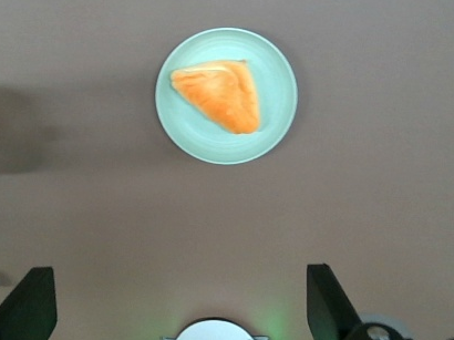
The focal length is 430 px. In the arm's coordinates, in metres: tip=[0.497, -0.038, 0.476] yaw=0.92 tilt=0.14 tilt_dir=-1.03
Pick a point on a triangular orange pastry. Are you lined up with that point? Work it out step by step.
Triangular orange pastry: pixel (218, 86)
Spot straight below the gripper: (222, 70)
Error right in the picture ≈ -0.006 m
Error up in the picture ≈ -0.021 m
Picture right, in the arm's axes = (cos(yaw), sin(yaw)) = (cos(0.92), sin(0.92)) = (0.606, 0.796)
Picture up, in the arm's axes = (-sin(yaw), cos(yaw)) = (-0.796, 0.606)
Move = error right * picture right + error up * picture up = -0.006 * (0.606, 0.796) + (-0.021) * (-0.796, 0.606) = (0.013, -0.018) m
Goal = tip + move = (0.497, -0.038) + (0.013, -0.018) = (0.510, -0.056) m
Distance to move = sqrt(0.013^2 + (-0.018)^2) = 0.022 m
Lined up (within 0.02 m)? 0.022 >= 0.02, so no
